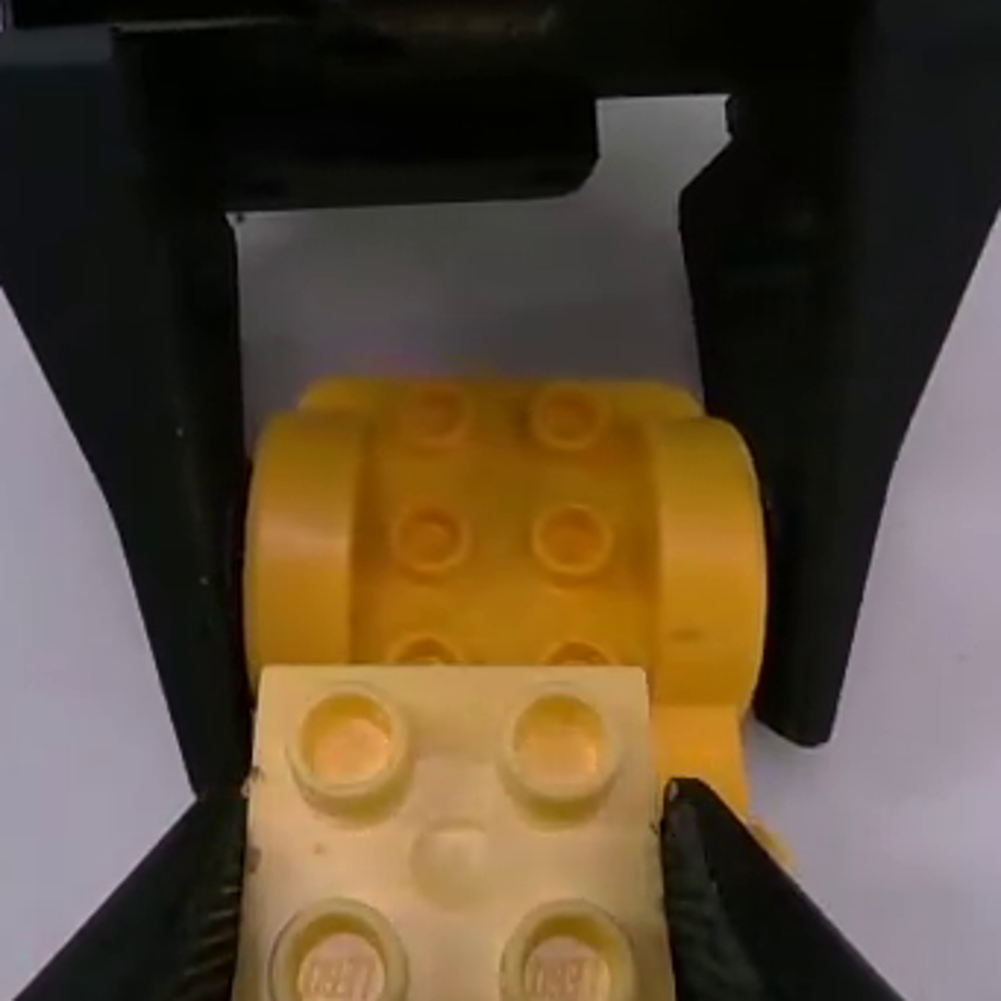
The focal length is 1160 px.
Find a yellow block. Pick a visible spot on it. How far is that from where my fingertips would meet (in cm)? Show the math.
Where the fingertips would meet: at (452, 850), depth ≈ 9.5 cm
Yellow block: at (456, 940), depth ≈ 8.5 cm
Forward = object depth - fingertip depth = 8.5 - 9.5 = -1.0 cm
Right of the fingertips ≈ 0.0 cm
Down from the fingertips ≈ 0.3 cm
Distance = √(forward² + right² + down²) = √((-1.0)² + 0.0² + 0.3²) = 1.0 cm
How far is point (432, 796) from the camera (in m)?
0.09
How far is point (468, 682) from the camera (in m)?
0.10
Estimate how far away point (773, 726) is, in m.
0.13
